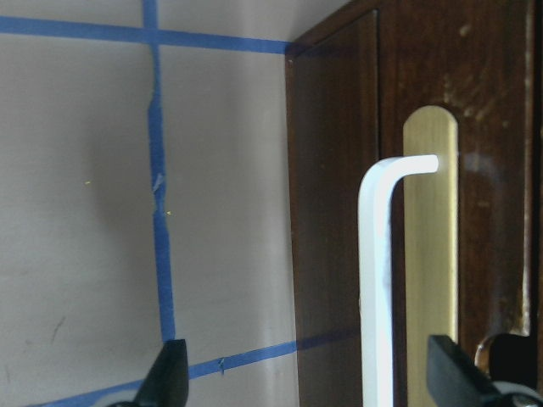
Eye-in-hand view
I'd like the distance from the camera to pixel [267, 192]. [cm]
30.8
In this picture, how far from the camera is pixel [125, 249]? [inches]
10.6
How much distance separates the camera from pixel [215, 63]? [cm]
28.6
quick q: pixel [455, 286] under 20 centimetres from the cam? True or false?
True.
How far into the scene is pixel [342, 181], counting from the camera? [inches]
9.7
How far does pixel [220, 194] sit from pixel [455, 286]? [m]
0.178
